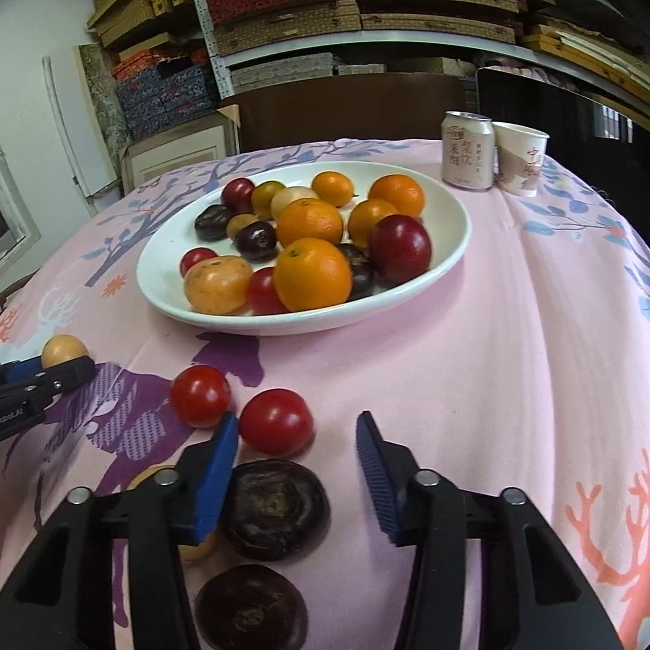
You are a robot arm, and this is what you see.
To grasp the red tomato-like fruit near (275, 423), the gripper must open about 29mm.
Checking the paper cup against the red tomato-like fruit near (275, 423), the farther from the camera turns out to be the paper cup.
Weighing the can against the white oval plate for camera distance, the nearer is the white oval plate.
